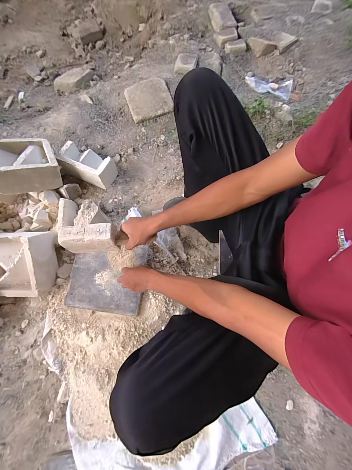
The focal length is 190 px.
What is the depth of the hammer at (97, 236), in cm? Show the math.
Opposite edges: (57, 240), (126, 235)
True size across the line of sight ≈ 19.3 cm
Size in the image = √((126 − 57)² + (240 − 235)²) = 69 px
Depth = focal length × true size ÷ size in the image = 190 × 19.3 ÷ 69 = 53.1 cm
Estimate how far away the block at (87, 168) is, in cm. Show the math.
Opposite edges: (58, 153), (116, 177)
True size across the line of sight ≈ 26.2 cm
Size in the image = √((116 − 58)² + (177 − 153)²) = 63 px
Depth = focal length × true size ÷ size in the image = 190 × 26.2 ÷ 63 = 79.0 cm
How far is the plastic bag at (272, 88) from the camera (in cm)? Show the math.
Opposite edges: (244, 80), (293, 84)
True size across the line of sight ≈ 25.5 cm
Size in the image = √((293 − 244)² + (84 − 80)²) = 49 px
Depth = focal length × true size ÷ size in the image = 190 × 25.5 ÷ 49 = 98.9 cm
